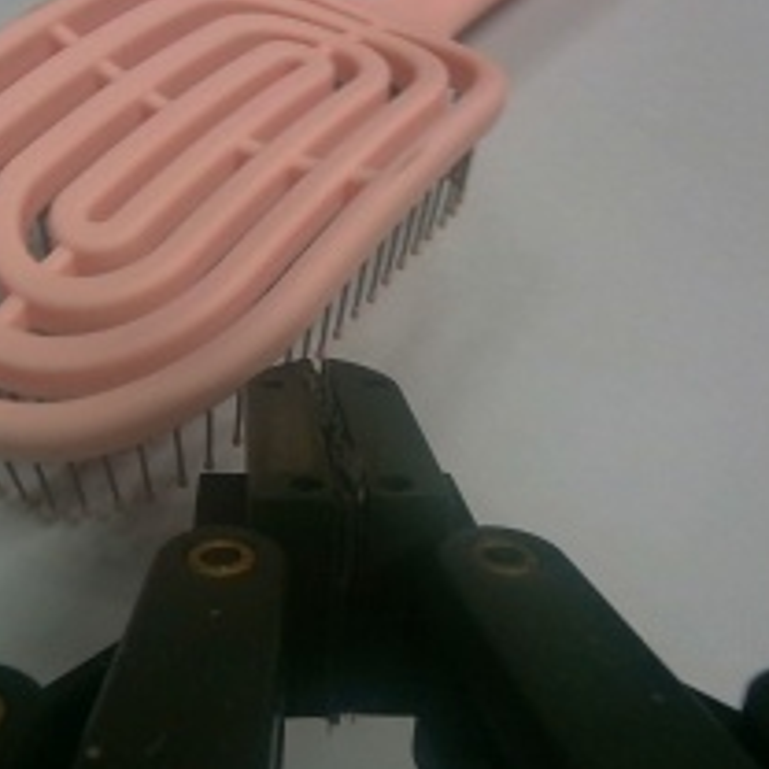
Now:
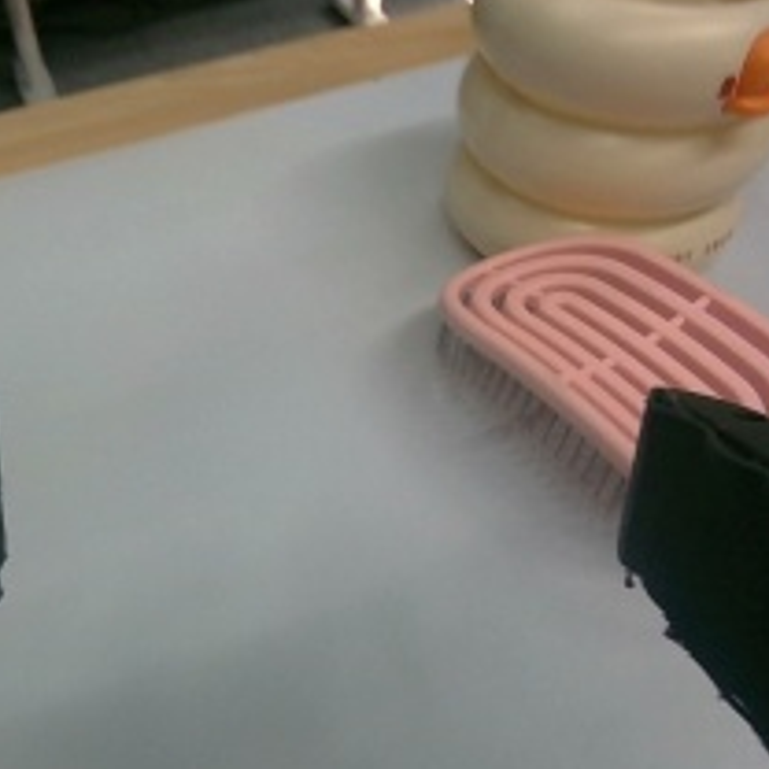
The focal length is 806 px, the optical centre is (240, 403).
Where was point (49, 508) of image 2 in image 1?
out of view
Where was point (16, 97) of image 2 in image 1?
out of view
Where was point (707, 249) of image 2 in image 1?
out of view
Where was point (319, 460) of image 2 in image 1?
out of view
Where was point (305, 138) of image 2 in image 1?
out of view
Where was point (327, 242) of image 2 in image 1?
out of view
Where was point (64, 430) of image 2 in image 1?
out of view
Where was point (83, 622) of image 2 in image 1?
out of view
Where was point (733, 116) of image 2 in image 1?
out of view
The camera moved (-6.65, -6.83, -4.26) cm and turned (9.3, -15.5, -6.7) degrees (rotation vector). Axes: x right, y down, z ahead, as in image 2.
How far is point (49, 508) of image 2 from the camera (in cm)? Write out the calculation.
Same point in image 1: out of view, so can't triangulate
Depth ≈ 23.8 cm
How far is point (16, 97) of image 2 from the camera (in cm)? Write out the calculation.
Same point in image 1: out of view, so can't triangulate
Depth ≈ 160.4 cm
